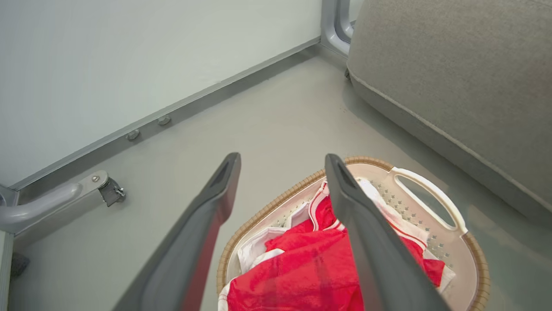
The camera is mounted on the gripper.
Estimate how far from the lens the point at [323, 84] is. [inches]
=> 26.0 inches
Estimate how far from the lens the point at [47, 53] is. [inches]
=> 14.0 inches
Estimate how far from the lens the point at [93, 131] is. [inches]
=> 19.3 inches
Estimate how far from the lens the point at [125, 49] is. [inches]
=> 16.7 inches
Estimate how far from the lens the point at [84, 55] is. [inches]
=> 15.4 inches
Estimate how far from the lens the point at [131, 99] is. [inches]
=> 19.5 inches
